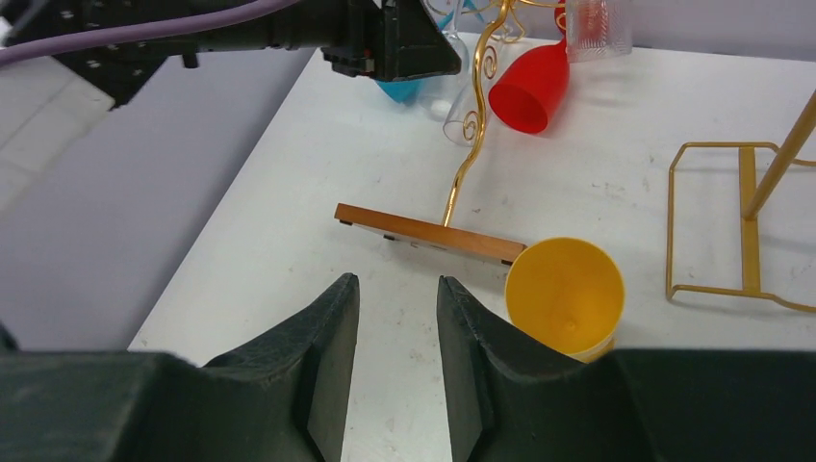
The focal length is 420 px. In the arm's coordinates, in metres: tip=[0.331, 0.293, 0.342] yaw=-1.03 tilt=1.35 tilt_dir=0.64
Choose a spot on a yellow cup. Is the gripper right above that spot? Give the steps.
Yellow cup: at (565, 293)
Spot straight below the gripper: (531, 380)
Error right in the picture ≈ 0.049 m
Error up in the picture ≈ 0.057 m
Picture right, in the arm's axes = (cos(yaw), sin(yaw)) = (cos(-1.03), sin(-1.03)) = (0.515, -0.857)
Picture up, in the arm's axes = (-sin(yaw), cos(yaw)) = (0.857, 0.515)
Move = error right · picture right + error up · picture up = 0.049 · (0.515, -0.857) + 0.057 · (0.857, 0.515) = (0.074, -0.013) m
New position = tip + move = (0.331, 0.293) + (0.074, -0.013) = (0.405, 0.280) m
Distance to move = √(0.074² + (-0.013)²) = 0.075 m
Lined up (within 0.02 m)? 0.075 ≥ 0.02, so no
